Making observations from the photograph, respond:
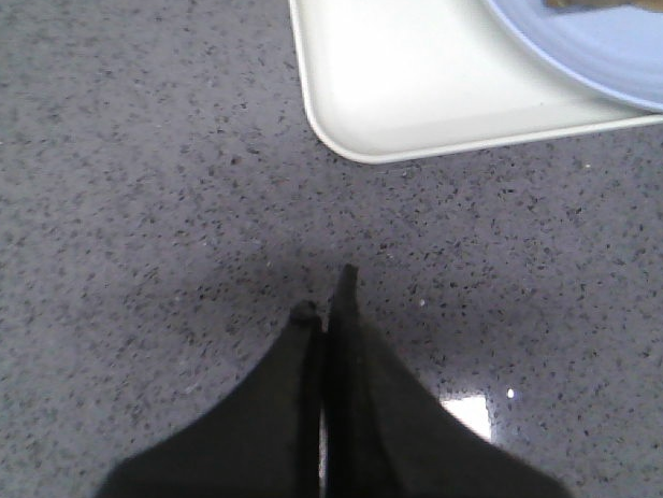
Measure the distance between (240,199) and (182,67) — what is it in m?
0.079

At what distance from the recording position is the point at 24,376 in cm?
25.9

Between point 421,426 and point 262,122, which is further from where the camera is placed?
point 262,122

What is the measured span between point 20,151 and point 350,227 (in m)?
0.176

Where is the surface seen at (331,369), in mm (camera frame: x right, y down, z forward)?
(0, 25, 111)

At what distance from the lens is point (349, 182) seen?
0.264m

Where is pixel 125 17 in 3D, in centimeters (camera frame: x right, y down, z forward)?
(-11.1, -12.4, 28.0)

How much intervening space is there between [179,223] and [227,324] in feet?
0.184

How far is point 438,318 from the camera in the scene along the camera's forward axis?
253 mm

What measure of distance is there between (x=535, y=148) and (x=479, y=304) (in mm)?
82

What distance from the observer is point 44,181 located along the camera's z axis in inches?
10.69

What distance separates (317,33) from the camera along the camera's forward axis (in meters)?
0.273

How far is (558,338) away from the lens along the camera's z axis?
250 mm

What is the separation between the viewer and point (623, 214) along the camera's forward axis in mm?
255

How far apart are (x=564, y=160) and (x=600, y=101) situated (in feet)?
0.110

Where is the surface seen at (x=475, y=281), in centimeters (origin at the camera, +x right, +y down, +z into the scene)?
(6.9, 1.5, 25.5)

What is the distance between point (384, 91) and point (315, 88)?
0.117 ft

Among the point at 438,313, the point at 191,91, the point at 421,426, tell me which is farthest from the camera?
the point at 191,91

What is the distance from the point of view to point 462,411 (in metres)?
0.248

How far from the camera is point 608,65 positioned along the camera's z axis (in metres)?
0.252

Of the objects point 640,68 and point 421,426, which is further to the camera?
point 640,68

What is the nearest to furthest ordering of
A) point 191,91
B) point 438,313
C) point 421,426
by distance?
point 421,426 < point 438,313 < point 191,91

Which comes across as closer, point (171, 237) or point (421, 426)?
point (421, 426)
